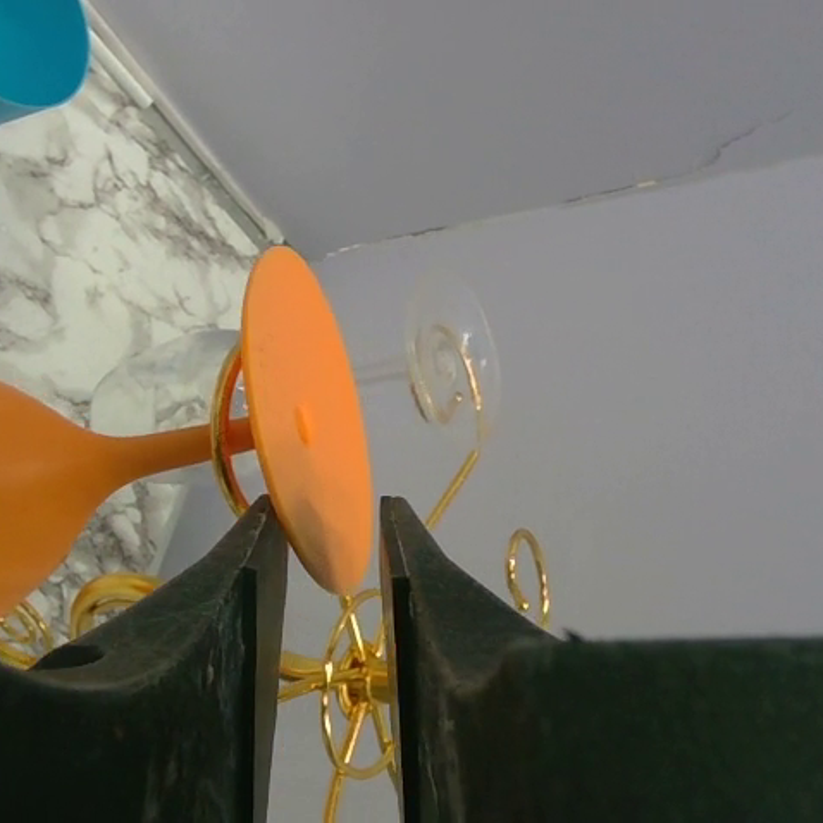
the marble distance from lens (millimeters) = 506
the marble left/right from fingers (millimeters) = left by 216
